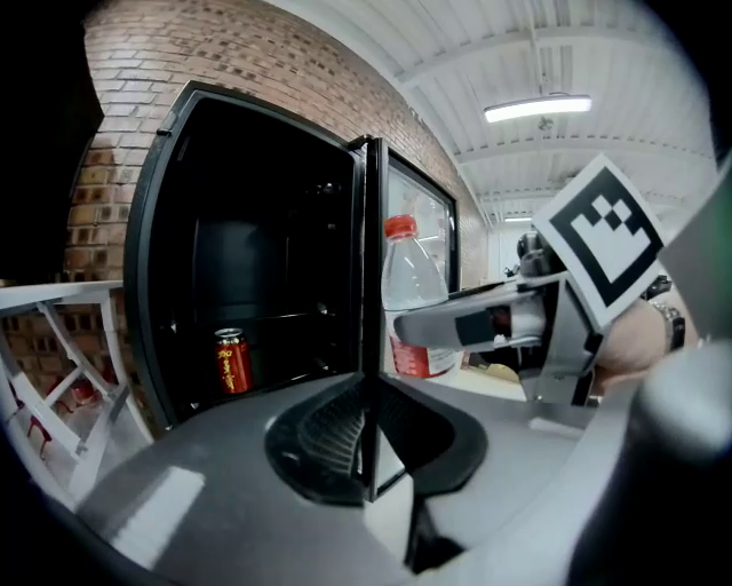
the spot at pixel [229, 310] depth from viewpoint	41.7 cm
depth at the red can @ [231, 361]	24.2 cm
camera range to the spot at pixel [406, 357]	14.0 cm
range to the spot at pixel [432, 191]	44.6 cm
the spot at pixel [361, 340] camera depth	33.4 cm
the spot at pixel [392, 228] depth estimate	15.5 cm
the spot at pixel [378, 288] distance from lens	30.5 cm
